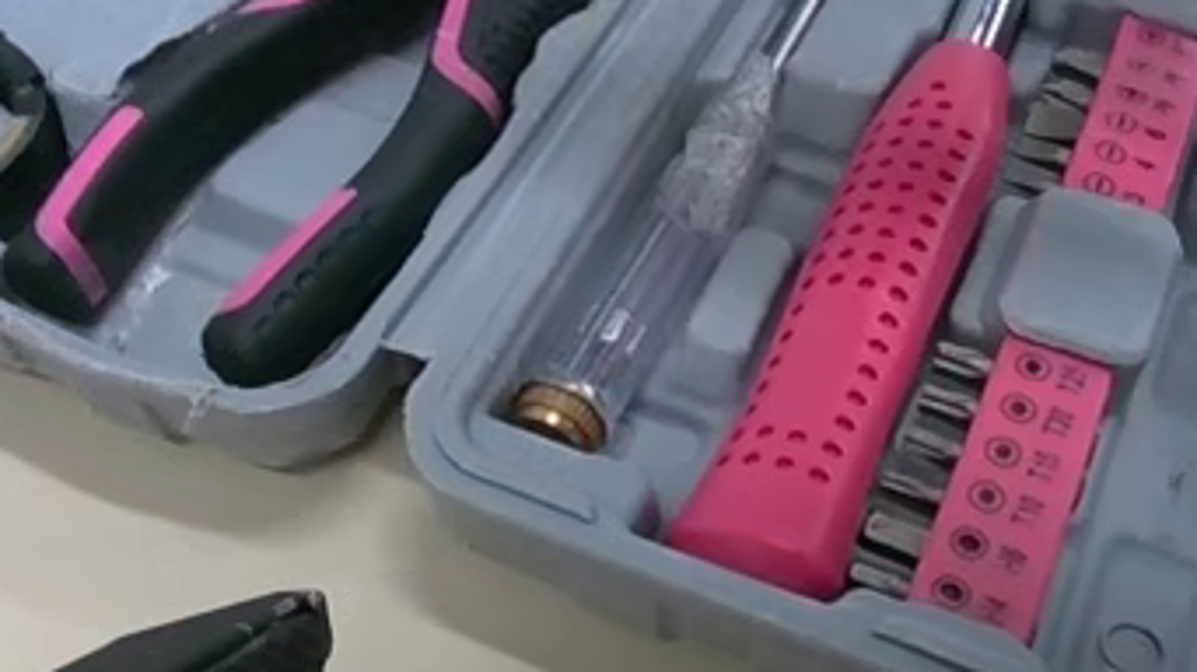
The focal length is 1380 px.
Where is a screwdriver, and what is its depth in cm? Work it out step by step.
Location: (589, 372)
Edges: (669, 165), (743, 212)
Size in pixels = √((743 - 669)² + (212 - 165)²) = 88 px
Physical size ≈ 1.3 cm
Depth = focal length · physical size / size in pixels = 1380 · 1.3 / 88 = 20.4 cm
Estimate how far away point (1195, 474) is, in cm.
18.5
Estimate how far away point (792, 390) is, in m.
0.180
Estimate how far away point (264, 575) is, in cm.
17.9
